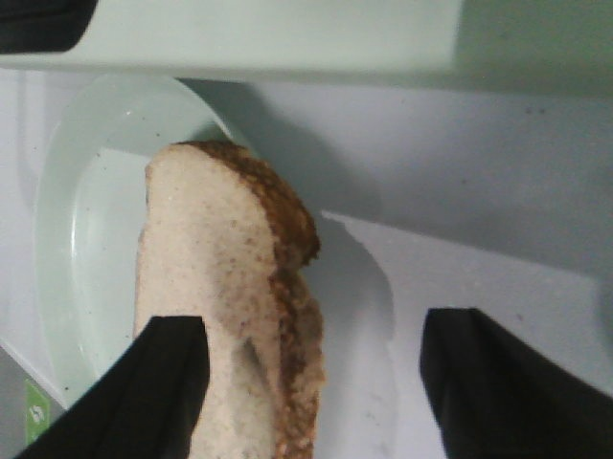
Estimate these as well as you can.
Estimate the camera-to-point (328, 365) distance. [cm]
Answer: 15.9
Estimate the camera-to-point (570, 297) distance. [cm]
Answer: 11.4
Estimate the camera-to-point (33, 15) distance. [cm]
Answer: 14.9
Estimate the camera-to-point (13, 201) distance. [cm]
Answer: 32.9
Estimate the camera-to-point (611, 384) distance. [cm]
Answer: 10.9
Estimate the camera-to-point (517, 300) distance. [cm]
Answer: 12.1
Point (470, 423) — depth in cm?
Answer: 8.0
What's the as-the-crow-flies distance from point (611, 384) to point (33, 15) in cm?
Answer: 19.0
